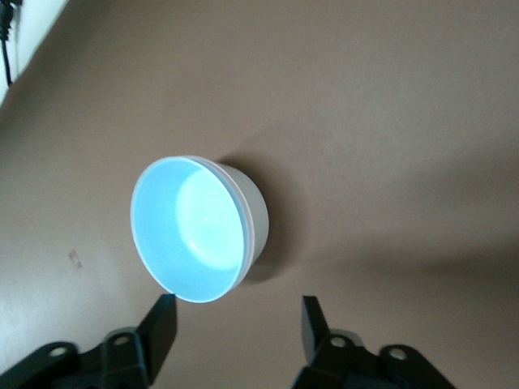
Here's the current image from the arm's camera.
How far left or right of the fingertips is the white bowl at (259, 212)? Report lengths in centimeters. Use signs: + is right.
+1.0
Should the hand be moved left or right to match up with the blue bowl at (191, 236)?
left
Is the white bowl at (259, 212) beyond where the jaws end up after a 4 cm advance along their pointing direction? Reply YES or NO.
YES
